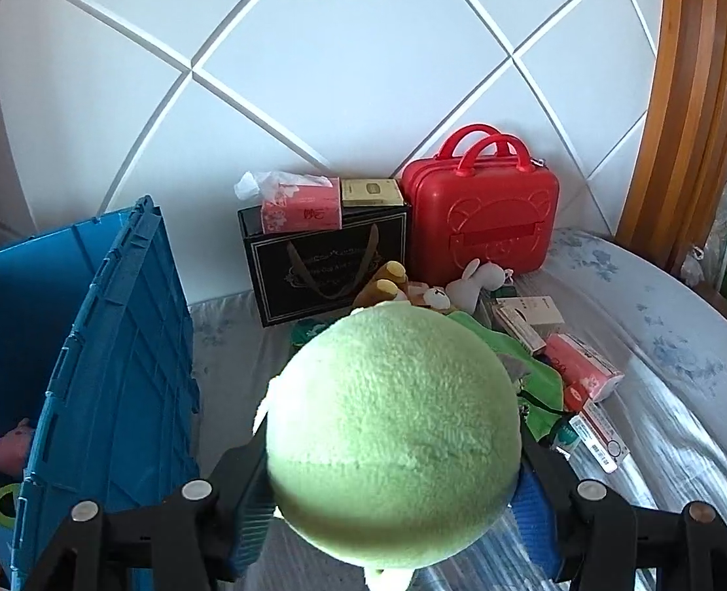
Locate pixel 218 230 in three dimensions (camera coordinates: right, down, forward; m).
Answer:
(-0.263, -0.117, 0.689)

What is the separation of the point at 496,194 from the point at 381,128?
23.2 cm

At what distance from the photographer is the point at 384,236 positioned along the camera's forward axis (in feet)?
2.131

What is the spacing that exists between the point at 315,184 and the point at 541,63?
52.2cm

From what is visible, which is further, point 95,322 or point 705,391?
point 705,391

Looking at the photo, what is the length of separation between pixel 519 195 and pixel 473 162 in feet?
0.334

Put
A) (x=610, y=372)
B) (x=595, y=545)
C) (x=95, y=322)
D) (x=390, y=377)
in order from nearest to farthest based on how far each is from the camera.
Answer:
(x=595, y=545) → (x=390, y=377) → (x=95, y=322) → (x=610, y=372)

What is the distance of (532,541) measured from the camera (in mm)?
73

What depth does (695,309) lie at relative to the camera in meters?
0.679

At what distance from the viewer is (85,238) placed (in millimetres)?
417

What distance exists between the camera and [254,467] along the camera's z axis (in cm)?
8.8

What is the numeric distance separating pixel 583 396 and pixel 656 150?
27.50 inches

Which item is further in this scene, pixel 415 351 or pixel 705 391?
pixel 705 391

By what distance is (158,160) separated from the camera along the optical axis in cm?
57.6

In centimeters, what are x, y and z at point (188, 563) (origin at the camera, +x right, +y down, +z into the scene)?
(-3.2, 4.7, 5.5)

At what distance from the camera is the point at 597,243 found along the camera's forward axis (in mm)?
879

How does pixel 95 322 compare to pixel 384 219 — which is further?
pixel 384 219

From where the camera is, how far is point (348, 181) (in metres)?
0.687

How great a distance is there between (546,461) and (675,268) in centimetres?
130.4

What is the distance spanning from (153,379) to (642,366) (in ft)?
2.339

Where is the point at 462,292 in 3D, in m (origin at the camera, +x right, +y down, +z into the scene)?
(0.166, -0.006, 0.661)

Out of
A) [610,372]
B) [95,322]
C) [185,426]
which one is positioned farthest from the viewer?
[610,372]

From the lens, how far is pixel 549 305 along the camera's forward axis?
25.63 inches
